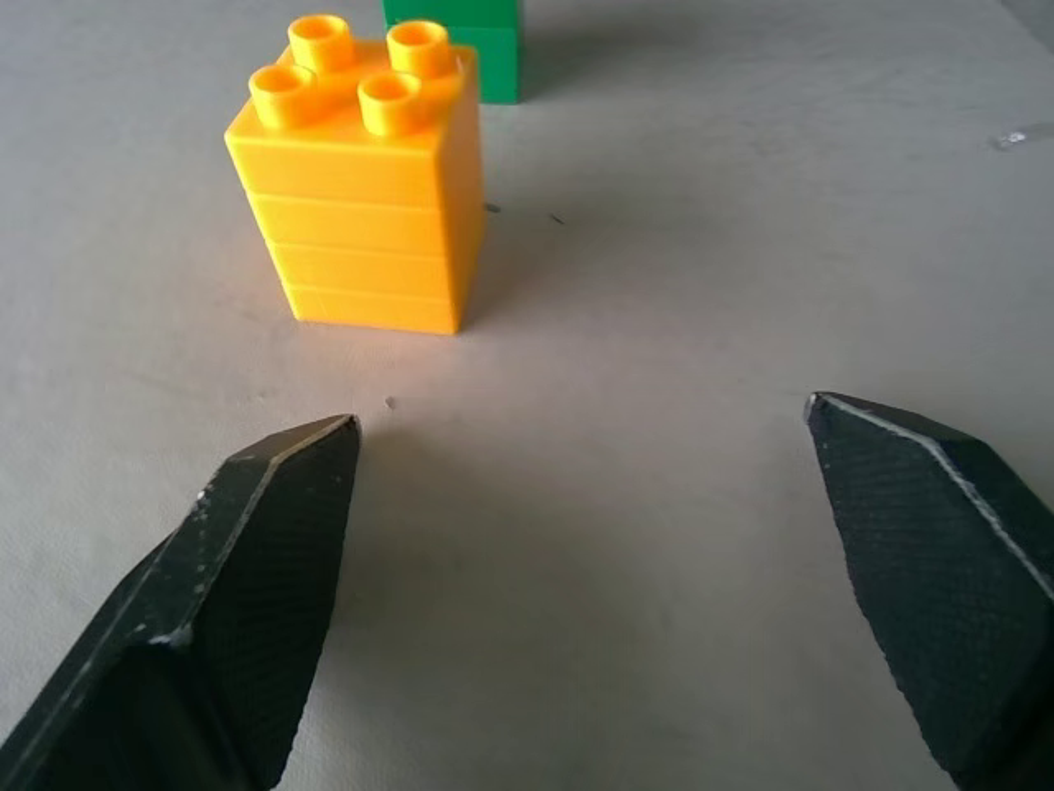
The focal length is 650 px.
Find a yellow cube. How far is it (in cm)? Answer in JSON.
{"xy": [361, 173], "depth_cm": 9.6}
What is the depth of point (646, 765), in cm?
7.8
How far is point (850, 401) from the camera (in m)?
0.092
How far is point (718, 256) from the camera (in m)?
0.130
